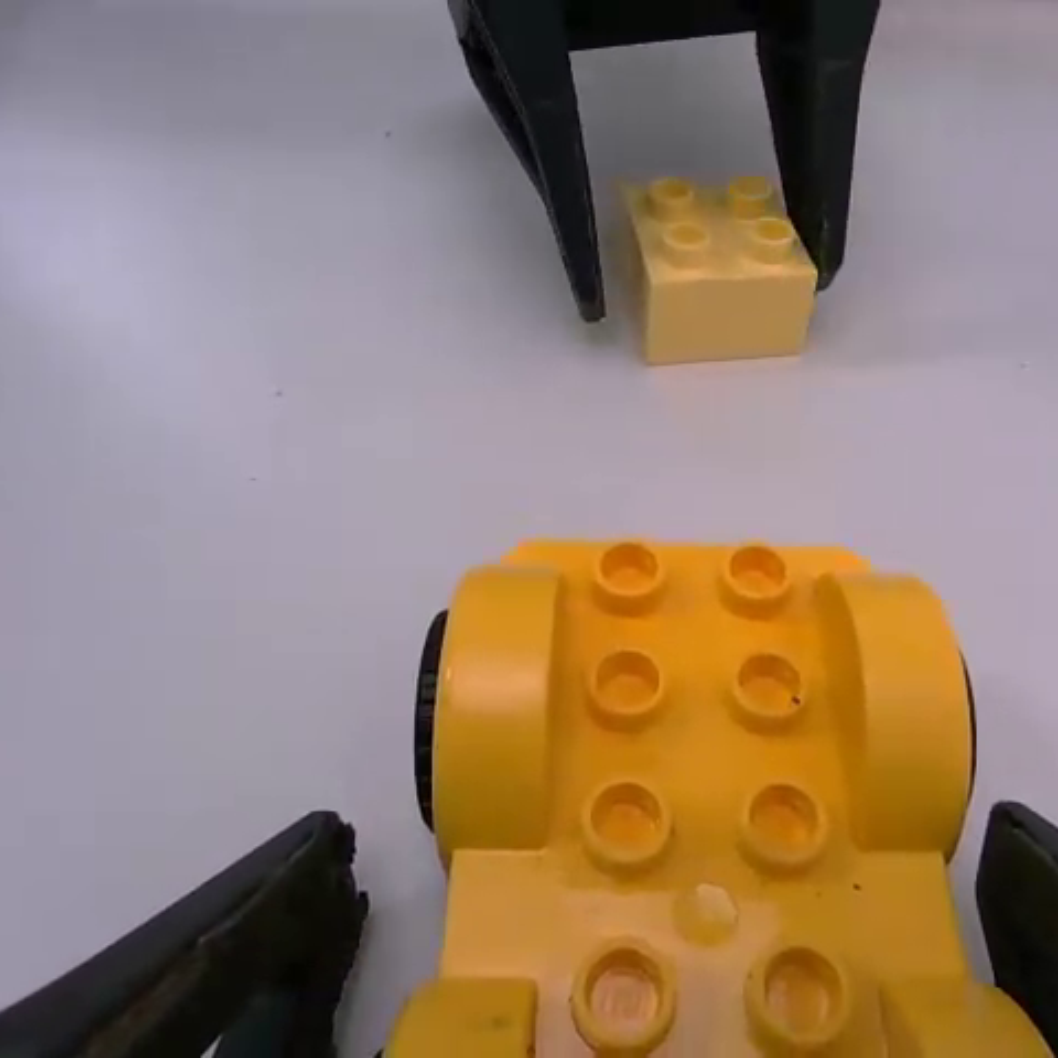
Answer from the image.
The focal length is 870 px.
Question: For a time-of-flight sensor at the lens, would the yellow build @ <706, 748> or the pale yellow plastic block @ <726, 265> return its echo later? Answer the pale yellow plastic block @ <726, 265> or the yellow build.
Answer: the pale yellow plastic block

Question: Dragging both straight at the camera, does the pale yellow plastic block @ <726, 265> reach it before the yellow build?
Answer: no

Question: If detections are sorted by top-left-origin y in descending order, which comes first, the pale yellow plastic block @ <726, 265> or the yellow build?
Answer: the yellow build

